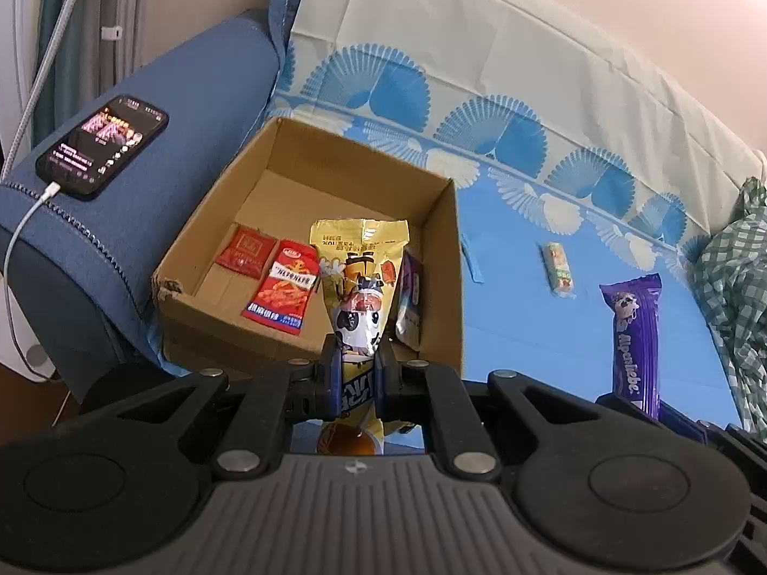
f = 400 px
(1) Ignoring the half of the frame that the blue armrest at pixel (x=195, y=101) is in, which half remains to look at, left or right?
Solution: Right
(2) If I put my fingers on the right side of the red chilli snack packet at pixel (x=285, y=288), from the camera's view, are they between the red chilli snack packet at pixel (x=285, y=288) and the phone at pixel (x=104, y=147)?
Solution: No
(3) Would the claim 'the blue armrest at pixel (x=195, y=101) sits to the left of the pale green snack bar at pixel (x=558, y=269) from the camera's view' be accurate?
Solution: Yes
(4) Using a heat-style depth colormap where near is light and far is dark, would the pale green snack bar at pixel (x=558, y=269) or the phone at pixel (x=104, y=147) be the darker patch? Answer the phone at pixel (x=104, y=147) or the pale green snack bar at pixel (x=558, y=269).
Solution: The pale green snack bar
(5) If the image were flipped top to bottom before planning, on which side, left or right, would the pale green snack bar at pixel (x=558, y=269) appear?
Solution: Right
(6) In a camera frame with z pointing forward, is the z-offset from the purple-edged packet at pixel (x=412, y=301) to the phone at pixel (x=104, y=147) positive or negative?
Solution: Negative
